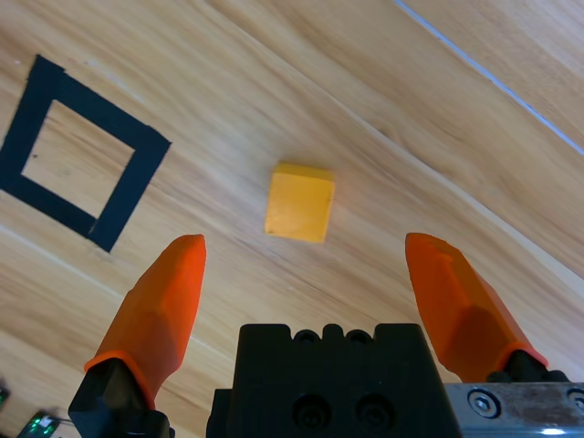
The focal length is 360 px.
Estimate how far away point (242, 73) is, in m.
0.233
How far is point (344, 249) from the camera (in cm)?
26.8
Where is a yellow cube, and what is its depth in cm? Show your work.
Location: (300, 202)
Endpoints: (268, 197), (330, 207)
Size in pixels = √((330 - 268)² + (207 - 197)²) = 63 px
Real size ≈ 3.8 cm
Distance = focal length × real size / size in pixels = 360 × 3.8 / 63 = 21.7 cm
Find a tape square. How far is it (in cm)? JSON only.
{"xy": [103, 104], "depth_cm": 24.2}
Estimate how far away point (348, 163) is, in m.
0.249
